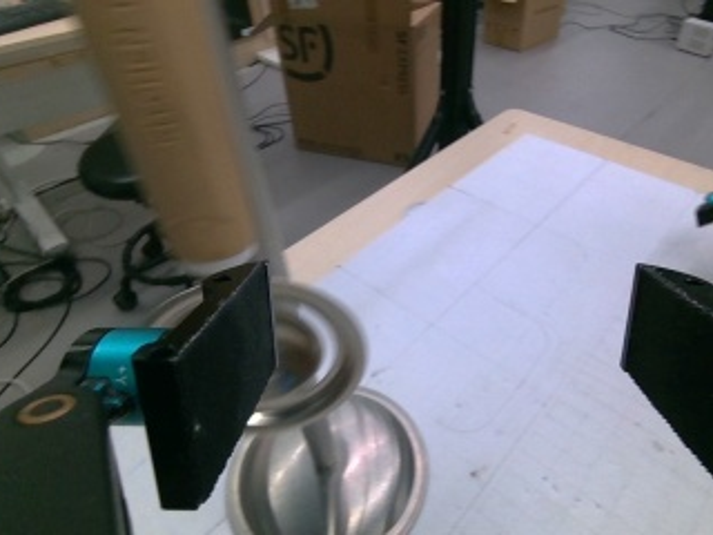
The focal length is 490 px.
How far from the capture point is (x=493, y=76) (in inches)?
94.18

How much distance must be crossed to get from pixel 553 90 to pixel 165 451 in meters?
2.55

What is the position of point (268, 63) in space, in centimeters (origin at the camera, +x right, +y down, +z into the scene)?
(-46.4, -109.0, 263.5)

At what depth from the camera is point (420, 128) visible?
5.613 ft

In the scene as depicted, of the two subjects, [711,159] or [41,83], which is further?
[711,159]

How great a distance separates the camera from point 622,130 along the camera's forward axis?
6.350 ft

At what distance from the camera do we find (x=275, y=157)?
193.3cm

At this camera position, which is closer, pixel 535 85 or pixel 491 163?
pixel 491 163

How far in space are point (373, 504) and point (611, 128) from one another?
6.825 ft

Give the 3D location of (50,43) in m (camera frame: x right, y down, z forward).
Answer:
(-0.763, -0.562, 1.286)

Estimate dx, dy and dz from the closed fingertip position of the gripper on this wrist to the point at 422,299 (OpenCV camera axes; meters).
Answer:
(0.046, 0.025, 0.373)

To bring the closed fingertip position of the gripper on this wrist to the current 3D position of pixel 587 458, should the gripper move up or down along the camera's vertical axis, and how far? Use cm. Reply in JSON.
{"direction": "down", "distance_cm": 13.7}

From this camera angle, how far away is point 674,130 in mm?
1911

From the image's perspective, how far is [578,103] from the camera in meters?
2.14

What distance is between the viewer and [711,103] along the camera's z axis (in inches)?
81.34

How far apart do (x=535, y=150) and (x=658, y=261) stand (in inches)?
10.21

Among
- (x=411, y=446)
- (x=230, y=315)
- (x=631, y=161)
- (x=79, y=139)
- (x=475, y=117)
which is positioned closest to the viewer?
(x=230, y=315)

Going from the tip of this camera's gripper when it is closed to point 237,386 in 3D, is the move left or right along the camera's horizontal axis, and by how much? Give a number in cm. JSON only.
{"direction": "left", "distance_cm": 4.1}

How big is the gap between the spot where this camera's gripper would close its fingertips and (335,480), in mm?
280

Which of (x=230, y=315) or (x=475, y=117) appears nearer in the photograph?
(x=230, y=315)

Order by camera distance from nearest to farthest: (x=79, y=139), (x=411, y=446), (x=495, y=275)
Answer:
(x=411, y=446) < (x=495, y=275) < (x=79, y=139)

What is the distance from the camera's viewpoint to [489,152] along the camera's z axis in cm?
71.3

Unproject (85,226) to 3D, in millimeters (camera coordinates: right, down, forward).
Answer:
(-914, -140, 1733)

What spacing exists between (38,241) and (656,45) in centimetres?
313.5

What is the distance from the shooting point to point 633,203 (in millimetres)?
574

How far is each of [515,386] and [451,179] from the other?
1.136 ft
